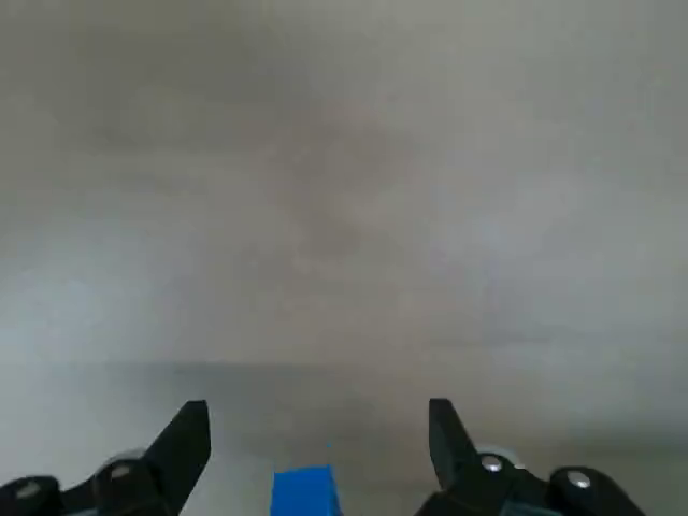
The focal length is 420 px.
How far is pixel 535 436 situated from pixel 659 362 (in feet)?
0.252

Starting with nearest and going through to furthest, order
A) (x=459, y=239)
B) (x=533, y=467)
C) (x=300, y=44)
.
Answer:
(x=300, y=44)
(x=459, y=239)
(x=533, y=467)

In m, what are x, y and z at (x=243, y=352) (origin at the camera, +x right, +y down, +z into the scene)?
(-0.053, 0.048, 0.217)

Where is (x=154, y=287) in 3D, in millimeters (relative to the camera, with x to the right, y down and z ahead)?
(-94, 14, 203)

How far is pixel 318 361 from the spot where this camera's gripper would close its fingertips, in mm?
64

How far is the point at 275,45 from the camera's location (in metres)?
0.166

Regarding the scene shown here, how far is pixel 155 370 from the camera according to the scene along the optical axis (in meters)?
0.221

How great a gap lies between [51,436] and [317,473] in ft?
0.584

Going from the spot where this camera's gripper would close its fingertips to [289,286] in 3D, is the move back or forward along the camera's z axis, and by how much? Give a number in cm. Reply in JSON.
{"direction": "forward", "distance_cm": 4.8}

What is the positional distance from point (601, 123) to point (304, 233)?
13.8 cm

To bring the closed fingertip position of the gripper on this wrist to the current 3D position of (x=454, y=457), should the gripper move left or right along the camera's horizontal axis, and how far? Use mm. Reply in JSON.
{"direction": "right", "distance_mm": 36}

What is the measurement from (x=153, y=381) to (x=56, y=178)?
0.366ft

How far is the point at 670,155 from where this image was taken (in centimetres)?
18.2

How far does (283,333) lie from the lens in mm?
213

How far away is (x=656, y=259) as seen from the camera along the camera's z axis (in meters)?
0.199

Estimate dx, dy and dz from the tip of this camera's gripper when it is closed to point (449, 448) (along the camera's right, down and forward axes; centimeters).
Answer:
(3.6, -0.5, -4.7)

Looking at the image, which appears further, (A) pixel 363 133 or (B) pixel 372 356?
(B) pixel 372 356

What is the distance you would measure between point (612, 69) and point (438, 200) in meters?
0.087

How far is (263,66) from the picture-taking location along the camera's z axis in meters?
0.168

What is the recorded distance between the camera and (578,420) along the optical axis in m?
0.234

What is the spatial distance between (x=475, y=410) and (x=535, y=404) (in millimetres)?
33

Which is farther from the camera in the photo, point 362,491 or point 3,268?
point 362,491

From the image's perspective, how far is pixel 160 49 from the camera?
16.6 centimetres

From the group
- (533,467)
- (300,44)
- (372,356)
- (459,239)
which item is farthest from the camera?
(533,467)

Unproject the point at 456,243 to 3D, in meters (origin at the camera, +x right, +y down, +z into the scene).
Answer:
(0.052, -0.008, 0.196)

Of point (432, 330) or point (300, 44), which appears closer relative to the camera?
point (300, 44)

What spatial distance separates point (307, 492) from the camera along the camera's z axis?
149 mm
